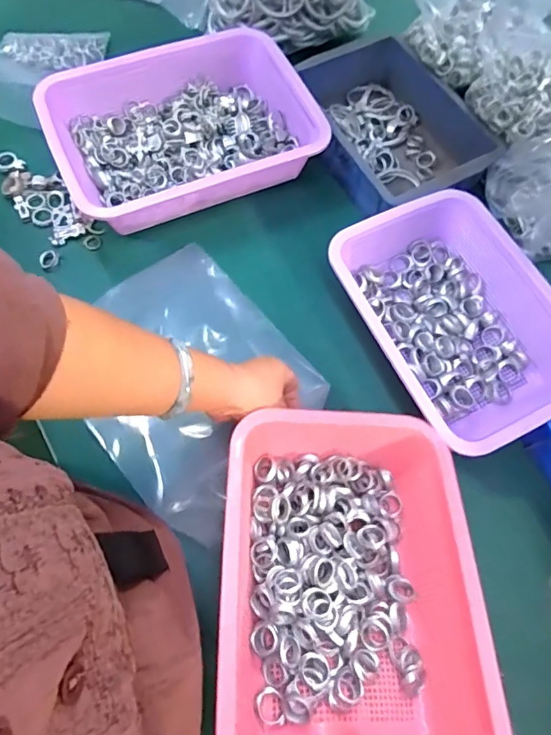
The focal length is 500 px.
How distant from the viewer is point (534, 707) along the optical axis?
1.478 feet

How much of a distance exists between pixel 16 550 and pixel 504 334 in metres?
0.53

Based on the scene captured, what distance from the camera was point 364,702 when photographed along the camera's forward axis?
391mm

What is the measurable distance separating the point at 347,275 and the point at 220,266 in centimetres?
16.1

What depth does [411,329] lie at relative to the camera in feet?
1.82

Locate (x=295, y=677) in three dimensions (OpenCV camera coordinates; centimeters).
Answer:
(1.5, 22.9, 38.4)

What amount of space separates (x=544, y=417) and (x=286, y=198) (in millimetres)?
389

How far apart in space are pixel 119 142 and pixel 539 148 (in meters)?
0.50

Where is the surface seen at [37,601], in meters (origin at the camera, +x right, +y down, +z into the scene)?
(-0.080, 0.078, 0.173)

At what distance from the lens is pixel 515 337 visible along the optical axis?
561 mm

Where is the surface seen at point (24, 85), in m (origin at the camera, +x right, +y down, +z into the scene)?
(-0.303, -0.340, 0.594)

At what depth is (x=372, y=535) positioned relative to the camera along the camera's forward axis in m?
0.45

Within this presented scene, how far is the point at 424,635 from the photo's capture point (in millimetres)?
429

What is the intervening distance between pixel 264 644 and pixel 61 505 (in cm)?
25.6

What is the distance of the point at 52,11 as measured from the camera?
0.70 meters

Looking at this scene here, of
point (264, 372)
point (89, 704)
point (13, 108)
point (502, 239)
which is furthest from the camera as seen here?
point (13, 108)

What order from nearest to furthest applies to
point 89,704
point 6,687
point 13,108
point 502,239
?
point 6,687
point 89,704
point 502,239
point 13,108

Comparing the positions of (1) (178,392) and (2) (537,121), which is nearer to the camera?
(1) (178,392)

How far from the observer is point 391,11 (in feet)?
3.96

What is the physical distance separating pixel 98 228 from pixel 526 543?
1.888 ft

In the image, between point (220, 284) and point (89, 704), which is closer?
point (89, 704)

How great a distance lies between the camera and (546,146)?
0.56 metres

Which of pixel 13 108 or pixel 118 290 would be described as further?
pixel 13 108
